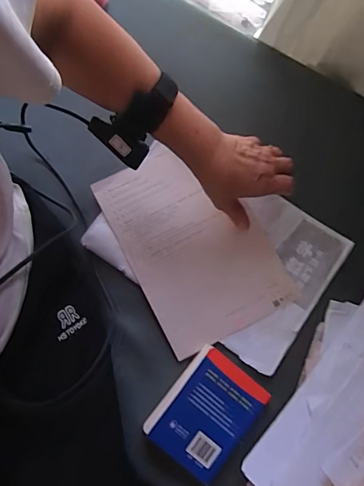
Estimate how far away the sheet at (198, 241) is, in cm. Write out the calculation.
Endpoints: (154, 141), (250, 325)
Actual size ~ 27.3 cm
Size in the image = sqrt((250 - 154)**2 + (325 - 141)**2) = 208 px
Focal length ~ 390 px
Distance from the camera = focal length * actual size / size in the image = 390 * 27.3 / 208 = 51.2 cm
